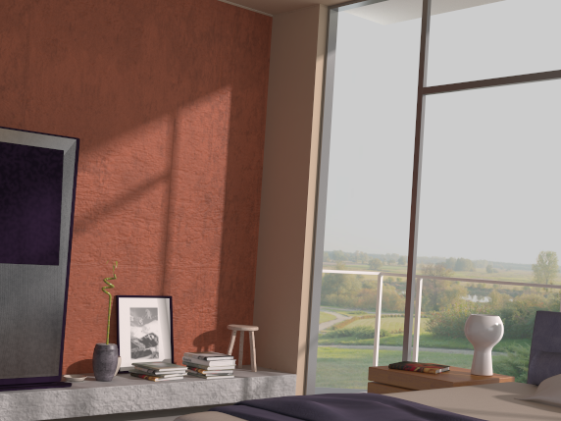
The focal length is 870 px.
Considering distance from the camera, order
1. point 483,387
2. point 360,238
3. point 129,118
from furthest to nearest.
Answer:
point 360,238 → point 129,118 → point 483,387

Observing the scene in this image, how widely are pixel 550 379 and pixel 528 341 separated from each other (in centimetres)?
2058

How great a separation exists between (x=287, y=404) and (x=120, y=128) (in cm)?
352

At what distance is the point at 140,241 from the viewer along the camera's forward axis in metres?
6.48

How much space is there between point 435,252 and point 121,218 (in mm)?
18150

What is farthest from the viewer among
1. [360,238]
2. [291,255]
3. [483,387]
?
[360,238]

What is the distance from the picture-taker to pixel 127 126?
642cm

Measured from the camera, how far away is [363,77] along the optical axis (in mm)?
23909

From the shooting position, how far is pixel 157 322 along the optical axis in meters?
6.52

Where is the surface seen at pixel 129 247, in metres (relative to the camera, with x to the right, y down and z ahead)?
(-1.09, 0.27, 6.43)

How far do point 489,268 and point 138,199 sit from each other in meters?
18.6

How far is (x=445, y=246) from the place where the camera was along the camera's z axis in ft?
77.7

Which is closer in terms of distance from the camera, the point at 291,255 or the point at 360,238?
the point at 291,255

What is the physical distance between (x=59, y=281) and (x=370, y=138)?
18785 mm

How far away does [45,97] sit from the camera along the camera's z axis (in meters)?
6.02

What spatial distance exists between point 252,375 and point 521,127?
19.0m

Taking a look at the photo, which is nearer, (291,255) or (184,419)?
(184,419)

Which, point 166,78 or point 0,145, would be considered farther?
point 166,78

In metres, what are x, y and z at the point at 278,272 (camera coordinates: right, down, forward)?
(-0.02, 0.49, 6.96)

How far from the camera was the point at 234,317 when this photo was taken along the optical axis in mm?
7032

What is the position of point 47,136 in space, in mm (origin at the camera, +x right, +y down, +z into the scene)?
(-1454, -460, 5612)

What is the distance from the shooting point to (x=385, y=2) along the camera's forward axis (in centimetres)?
666

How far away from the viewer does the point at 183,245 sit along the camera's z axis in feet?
22.1
